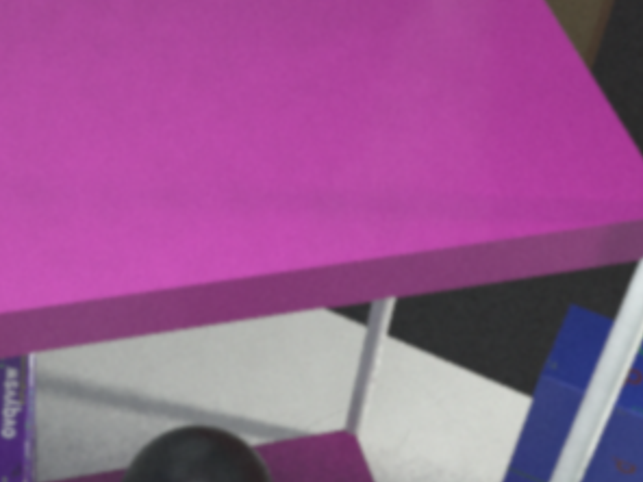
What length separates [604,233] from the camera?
418 mm

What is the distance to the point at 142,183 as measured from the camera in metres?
0.404

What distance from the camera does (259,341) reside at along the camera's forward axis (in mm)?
781

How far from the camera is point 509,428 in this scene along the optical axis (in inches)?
30.04

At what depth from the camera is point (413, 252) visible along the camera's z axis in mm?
399

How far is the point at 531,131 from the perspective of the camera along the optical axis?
43.7 cm

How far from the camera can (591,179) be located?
426 millimetres

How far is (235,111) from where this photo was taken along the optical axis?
0.427 meters

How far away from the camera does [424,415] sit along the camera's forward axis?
30.00 inches
